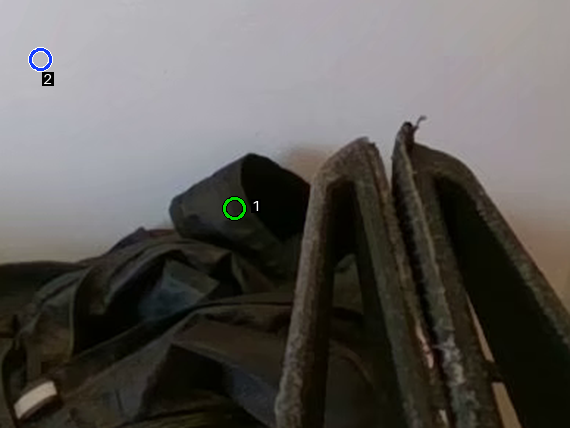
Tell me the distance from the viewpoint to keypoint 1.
681 mm

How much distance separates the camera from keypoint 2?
672 mm

